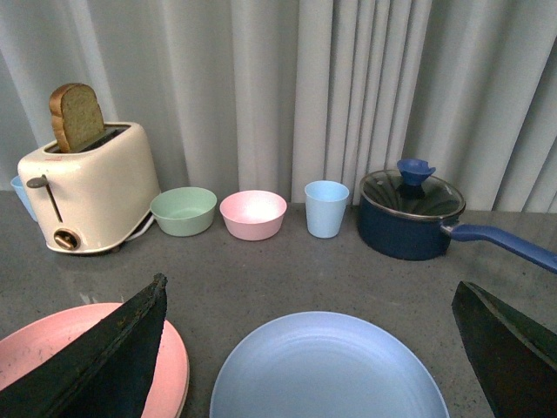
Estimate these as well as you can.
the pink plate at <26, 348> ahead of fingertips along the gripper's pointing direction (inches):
7.0
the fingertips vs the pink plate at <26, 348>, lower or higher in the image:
higher
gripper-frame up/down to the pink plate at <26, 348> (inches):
down: 9.9
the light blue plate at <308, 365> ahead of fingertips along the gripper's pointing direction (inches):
6.8
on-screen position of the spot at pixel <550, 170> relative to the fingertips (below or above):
above
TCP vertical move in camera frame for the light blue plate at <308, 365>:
down
